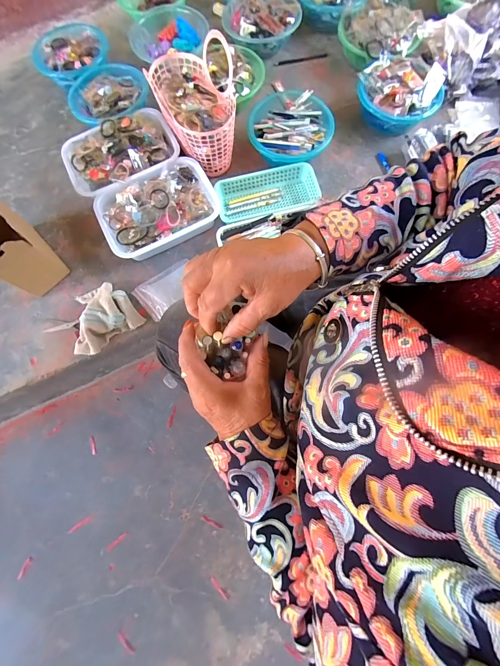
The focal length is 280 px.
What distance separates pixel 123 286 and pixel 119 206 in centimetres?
20.1

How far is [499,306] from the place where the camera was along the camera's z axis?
173mm

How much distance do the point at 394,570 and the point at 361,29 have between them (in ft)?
4.174

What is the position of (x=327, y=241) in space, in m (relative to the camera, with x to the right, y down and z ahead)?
(0.067, -0.079, 0.247)

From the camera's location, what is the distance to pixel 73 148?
766 mm

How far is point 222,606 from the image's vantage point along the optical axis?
2.303 ft

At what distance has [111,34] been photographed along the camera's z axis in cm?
99.1

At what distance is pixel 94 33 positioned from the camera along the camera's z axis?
916 millimetres

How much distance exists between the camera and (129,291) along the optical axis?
2.418 feet

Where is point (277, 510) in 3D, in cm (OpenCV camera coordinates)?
(2.6, 16.7, 26.8)

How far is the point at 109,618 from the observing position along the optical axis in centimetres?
69.8

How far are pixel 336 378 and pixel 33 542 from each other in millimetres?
965

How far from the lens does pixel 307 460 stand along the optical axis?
0.227 metres

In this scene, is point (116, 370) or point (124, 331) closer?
point (124, 331)

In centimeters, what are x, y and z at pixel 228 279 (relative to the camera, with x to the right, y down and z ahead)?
(-1.7, -4.3, 22.9)

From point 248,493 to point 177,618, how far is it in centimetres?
71.4

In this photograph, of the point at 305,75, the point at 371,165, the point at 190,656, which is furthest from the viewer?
the point at 305,75

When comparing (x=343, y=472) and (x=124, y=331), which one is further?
(x=124, y=331)

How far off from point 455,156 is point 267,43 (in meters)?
0.963

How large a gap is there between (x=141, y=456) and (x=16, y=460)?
354mm

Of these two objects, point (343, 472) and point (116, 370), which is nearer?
point (343, 472)

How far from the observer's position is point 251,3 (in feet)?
2.954

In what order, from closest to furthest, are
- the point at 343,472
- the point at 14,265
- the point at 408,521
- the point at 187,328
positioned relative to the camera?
the point at 408,521
the point at 343,472
the point at 187,328
the point at 14,265
